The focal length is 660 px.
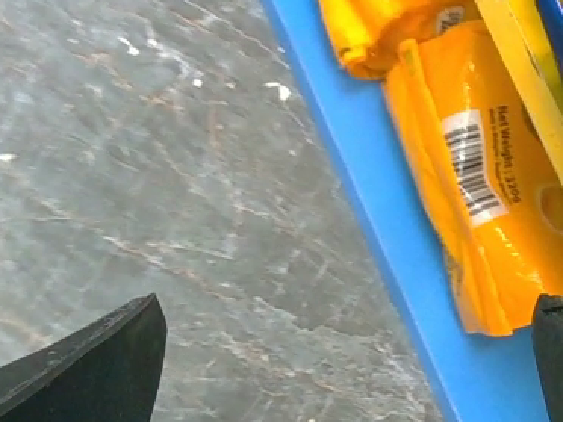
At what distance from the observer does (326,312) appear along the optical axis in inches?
11.81

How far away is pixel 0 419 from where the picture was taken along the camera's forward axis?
0.276ft

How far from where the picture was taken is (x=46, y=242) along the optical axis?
0.896ft

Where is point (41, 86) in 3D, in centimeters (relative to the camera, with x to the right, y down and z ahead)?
(-10.0, -5.2, 29.2)

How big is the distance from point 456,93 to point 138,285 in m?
0.153

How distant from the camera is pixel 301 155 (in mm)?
321

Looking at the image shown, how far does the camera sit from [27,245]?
0.271 m

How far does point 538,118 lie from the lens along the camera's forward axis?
0.650ft

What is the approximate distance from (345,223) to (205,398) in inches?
4.14

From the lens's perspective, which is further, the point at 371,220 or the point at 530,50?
the point at 371,220

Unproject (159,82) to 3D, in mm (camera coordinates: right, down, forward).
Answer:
(-54, -58, 309)

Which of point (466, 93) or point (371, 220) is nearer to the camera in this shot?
point (466, 93)

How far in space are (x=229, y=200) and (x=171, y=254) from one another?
0.120 feet

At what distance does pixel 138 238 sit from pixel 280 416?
0.097m

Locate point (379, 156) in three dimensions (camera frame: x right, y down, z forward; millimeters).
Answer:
(49, -26, 319)

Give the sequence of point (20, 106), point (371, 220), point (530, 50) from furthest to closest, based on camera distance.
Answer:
point (371, 220), point (20, 106), point (530, 50)

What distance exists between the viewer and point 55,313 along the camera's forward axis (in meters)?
0.266

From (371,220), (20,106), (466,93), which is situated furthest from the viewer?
(371,220)

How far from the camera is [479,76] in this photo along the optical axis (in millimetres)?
262

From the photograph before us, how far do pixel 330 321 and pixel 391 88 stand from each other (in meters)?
0.110

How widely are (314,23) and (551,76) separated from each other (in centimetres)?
16.1

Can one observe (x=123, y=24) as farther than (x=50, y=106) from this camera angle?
Yes

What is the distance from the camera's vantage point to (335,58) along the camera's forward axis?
0.327 m
